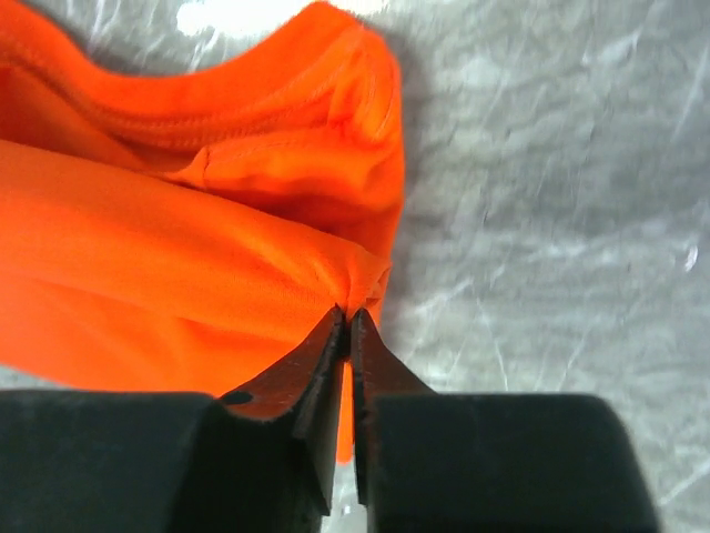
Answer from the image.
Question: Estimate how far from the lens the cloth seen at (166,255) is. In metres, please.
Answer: 0.152 metres

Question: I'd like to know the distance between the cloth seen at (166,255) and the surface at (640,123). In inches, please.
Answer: 6.7 inches

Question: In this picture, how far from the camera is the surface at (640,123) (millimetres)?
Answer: 149 millimetres

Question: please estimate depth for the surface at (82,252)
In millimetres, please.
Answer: 154 millimetres

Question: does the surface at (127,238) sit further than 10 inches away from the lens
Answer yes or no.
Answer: no

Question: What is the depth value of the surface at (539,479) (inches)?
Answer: 1.2 inches

